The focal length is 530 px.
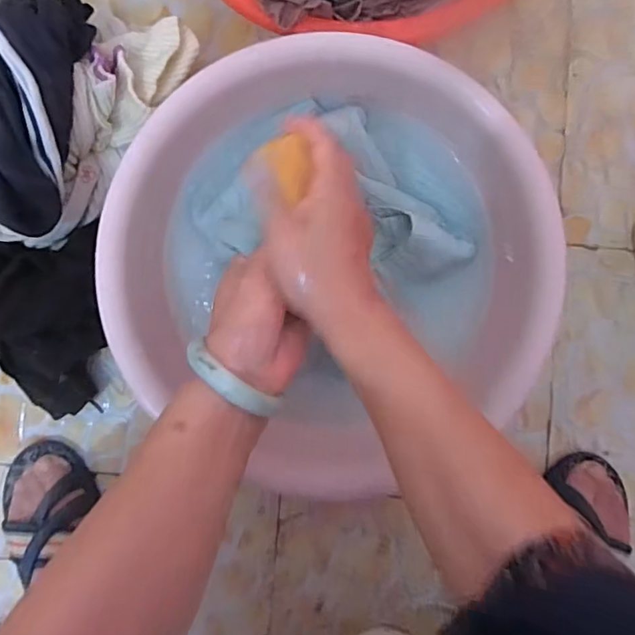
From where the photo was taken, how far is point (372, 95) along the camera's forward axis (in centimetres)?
47.8

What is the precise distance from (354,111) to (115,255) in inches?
10.24

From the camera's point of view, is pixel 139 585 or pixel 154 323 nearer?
pixel 139 585

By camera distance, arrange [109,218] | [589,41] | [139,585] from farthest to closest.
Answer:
1. [589,41]
2. [109,218]
3. [139,585]

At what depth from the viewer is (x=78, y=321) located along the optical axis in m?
0.561

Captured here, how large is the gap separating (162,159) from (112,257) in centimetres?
9.8

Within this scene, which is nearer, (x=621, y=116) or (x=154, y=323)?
(x=154, y=323)

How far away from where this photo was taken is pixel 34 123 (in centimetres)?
43.4

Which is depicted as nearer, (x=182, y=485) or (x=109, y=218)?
(x=182, y=485)

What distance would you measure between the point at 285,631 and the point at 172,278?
0.418 meters

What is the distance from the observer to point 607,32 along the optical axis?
1.860 feet

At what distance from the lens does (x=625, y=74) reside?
0.573 metres

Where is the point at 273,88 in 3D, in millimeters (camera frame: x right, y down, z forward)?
(-42, -216, 461)

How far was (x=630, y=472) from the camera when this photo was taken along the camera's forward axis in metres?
0.619

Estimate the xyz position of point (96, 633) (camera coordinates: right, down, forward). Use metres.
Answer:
(-0.112, 0.154, 0.290)

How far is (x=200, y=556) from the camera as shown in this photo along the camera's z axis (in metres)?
0.330

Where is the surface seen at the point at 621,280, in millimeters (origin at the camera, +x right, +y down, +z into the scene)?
(340, -48, 595)

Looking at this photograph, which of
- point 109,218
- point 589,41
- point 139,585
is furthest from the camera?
point 589,41

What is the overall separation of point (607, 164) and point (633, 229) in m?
0.079

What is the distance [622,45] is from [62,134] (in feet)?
2.012

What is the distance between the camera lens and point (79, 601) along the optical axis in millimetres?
289

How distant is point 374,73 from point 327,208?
7.91 inches

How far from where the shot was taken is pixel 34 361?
546mm
